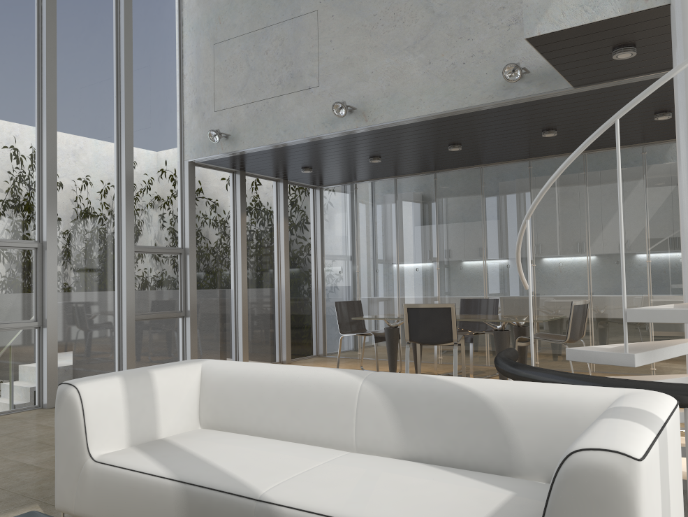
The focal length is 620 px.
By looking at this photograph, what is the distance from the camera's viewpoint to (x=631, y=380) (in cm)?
267

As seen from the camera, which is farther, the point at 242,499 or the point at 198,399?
the point at 198,399

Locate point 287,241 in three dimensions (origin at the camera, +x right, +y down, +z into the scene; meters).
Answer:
(-0.84, -0.26, 9.13)

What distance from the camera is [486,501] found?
6.96ft

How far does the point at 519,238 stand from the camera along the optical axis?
3.57 m

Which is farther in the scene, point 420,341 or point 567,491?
point 420,341

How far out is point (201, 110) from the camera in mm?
7471

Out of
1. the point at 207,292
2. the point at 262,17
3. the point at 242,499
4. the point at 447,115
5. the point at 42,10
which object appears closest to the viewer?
the point at 242,499

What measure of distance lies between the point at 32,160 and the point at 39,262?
3.29ft

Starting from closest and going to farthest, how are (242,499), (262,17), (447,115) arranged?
1. (242,499)
2. (447,115)
3. (262,17)

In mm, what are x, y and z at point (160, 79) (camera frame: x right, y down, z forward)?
(-2206, -2147, 7418)

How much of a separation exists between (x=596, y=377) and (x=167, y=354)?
5612 millimetres

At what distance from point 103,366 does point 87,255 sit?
47.3 inches

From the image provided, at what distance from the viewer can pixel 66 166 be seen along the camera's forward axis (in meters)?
6.35

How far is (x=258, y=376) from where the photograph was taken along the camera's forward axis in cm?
323

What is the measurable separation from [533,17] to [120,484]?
141 inches

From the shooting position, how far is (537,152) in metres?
7.63

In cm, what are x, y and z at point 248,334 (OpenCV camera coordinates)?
(-132, 104, 852)

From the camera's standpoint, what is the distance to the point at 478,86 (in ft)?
18.1

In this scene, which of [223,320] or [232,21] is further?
[223,320]

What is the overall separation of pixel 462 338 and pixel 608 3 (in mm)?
3911

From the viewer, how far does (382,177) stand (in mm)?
9124

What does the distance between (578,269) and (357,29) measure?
3.95 metres
